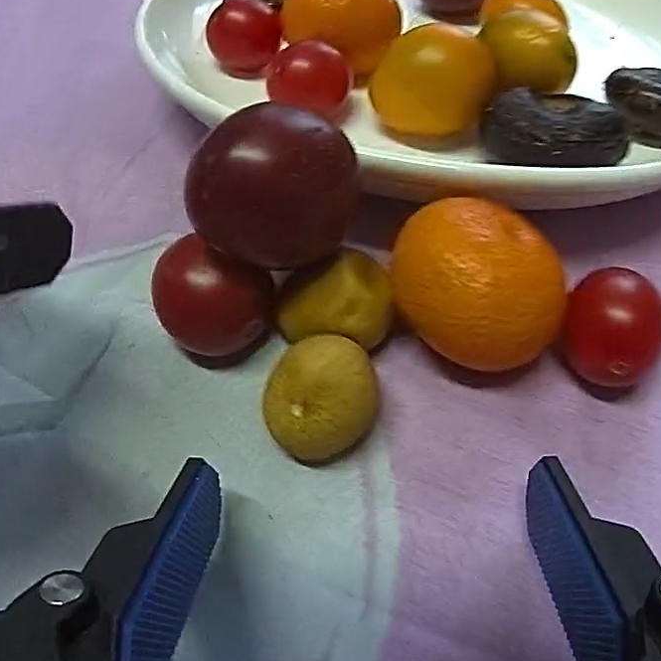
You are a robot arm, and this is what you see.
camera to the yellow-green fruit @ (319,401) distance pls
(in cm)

About 12.6 centimetres from the camera.

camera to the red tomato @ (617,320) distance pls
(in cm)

About 13.6 centimetres from the camera.

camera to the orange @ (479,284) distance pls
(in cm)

About 13.3 centimetres from the camera.

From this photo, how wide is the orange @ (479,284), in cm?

Around 4.4 centimetres, I'd say.

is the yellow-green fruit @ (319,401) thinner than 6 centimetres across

yes

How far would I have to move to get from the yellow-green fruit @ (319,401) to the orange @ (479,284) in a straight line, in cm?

Around 4.3 centimetres.

